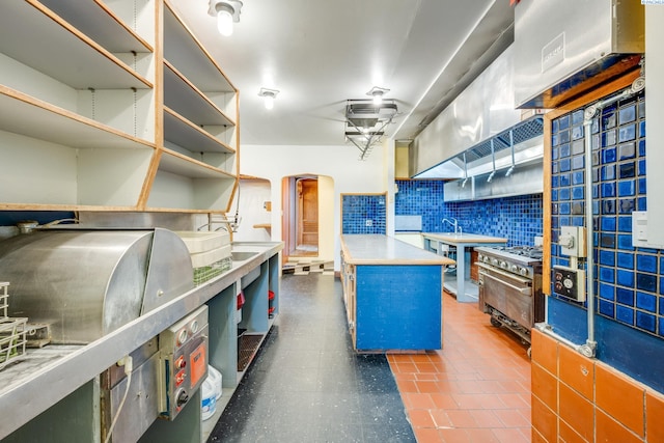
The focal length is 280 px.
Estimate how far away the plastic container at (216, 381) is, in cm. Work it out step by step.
Edges: (208, 364), (220, 397)
Real span ~ 24.2 cm
Span in pixels = sqrt((220 - 208)**2 + (397 - 364)**2) = 35 px
Distance from the camera = focal length * real span / span in pixels = 280 * 24.2 / 35 = 193.6 cm
